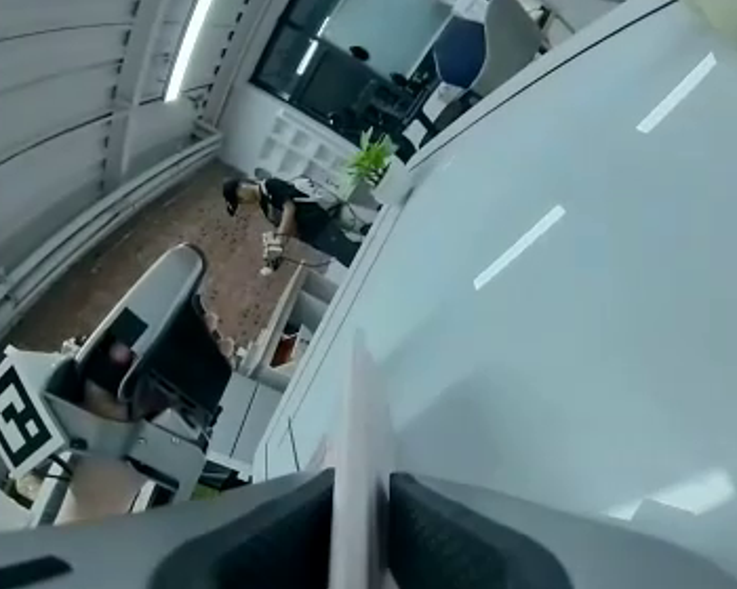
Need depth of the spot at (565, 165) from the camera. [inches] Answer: Around 6.2 inches.
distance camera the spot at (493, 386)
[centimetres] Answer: 13.1 centimetres, roughly.
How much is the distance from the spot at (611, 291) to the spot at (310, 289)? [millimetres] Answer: Straight line: 2854 millimetres.
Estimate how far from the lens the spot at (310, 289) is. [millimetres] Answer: Depth: 2885 millimetres.
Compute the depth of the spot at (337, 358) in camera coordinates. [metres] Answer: Its depth is about 0.356 metres.
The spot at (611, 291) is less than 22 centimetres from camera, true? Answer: yes
